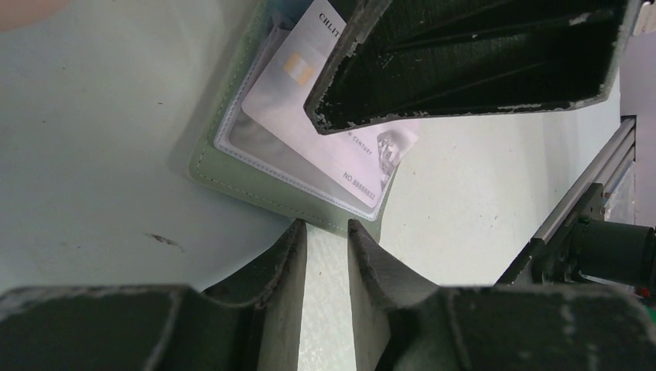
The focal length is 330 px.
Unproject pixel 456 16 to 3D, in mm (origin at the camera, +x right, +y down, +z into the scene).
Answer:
(31, -41, 80)

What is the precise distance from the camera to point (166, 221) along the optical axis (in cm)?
11.8

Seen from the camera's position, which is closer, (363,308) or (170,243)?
(363,308)

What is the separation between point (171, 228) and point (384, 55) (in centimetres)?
9.3

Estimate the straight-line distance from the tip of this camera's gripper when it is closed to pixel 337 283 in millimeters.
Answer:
39

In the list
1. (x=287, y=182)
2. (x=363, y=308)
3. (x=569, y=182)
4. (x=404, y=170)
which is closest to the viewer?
(x=363, y=308)

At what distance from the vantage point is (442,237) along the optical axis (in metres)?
0.227

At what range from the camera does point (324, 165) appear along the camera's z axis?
0.149 metres

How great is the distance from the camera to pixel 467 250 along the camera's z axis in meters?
0.248

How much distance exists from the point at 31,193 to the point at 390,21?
111mm

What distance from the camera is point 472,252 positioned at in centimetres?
25.2

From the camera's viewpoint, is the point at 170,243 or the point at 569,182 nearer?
the point at 170,243

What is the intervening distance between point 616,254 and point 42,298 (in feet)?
1.429

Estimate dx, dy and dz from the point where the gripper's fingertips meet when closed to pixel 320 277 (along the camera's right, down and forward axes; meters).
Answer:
(-0.003, 0.027, 0.014)

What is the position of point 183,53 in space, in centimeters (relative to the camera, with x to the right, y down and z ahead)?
(-5.2, -4.7, 11.7)

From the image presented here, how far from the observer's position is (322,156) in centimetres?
14.8

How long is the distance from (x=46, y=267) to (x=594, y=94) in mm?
157

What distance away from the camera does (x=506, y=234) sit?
0.936ft

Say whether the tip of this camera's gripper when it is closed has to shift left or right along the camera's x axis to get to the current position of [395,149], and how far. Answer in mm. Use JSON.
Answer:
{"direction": "right", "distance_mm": 36}

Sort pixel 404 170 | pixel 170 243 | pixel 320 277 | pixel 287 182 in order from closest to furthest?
pixel 170 243
pixel 287 182
pixel 320 277
pixel 404 170

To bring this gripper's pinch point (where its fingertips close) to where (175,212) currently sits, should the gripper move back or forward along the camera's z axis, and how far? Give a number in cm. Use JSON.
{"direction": "back", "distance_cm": 3.0}

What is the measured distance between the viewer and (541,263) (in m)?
0.319

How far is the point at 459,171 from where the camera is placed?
233mm

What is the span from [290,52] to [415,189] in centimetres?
11.3

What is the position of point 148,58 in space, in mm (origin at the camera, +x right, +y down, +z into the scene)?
(-61, -43, 111)

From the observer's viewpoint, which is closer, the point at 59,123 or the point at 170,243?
the point at 59,123

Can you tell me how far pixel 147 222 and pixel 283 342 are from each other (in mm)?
70
